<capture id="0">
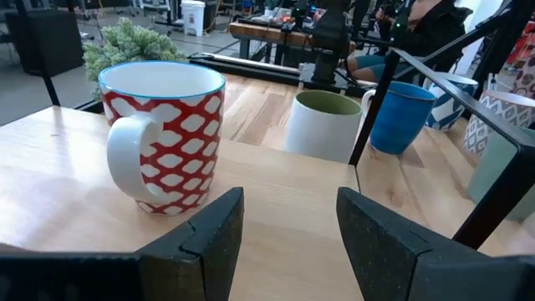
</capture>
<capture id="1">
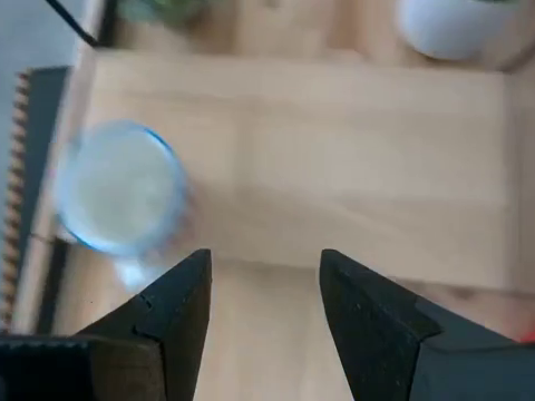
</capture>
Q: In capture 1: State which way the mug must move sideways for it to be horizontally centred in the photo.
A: Right.
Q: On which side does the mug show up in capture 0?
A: Left.
